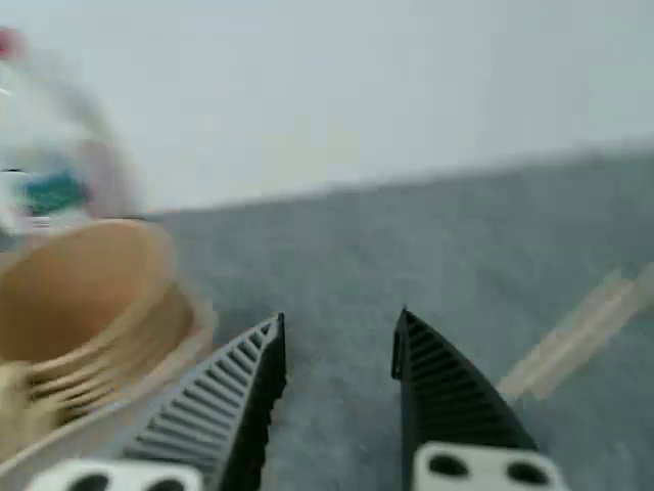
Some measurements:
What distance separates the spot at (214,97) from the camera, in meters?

0.455 metres

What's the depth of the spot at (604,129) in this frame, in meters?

0.546 metres

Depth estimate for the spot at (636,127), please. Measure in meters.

0.551 metres

